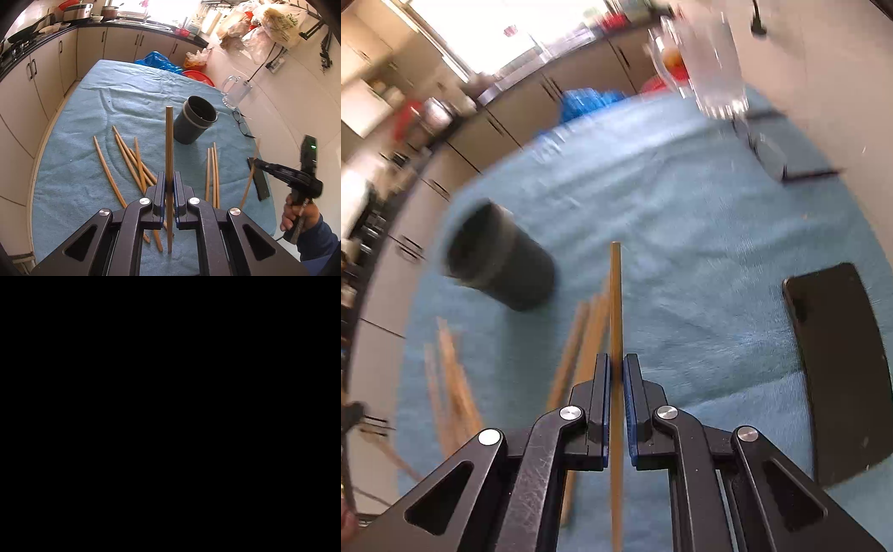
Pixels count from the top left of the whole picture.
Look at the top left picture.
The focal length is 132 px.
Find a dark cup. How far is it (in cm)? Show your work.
Pixel: (195, 120)
Opposite edges: (181, 110), (203, 132)
Size in pixels = sqrt((203 - 181)^2 + (132 - 110)^2) = 31 px
True size: about 6.8 cm
Depth = focal length * true size / size in pixels = 132 * 6.8 / 31 = 29.0 cm
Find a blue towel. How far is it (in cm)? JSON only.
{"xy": [85, 127], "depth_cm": 25.4}
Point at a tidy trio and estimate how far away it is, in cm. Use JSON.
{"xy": [213, 169], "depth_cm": 31.8}
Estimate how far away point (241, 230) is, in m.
0.045
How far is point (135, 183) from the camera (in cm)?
23.5
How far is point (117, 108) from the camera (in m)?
0.318
